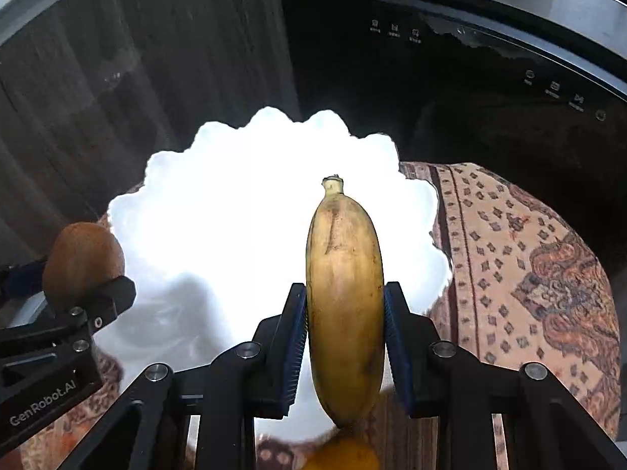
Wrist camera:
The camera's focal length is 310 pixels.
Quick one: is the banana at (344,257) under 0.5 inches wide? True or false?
False

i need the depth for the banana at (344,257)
Close to 10.8 centimetres.

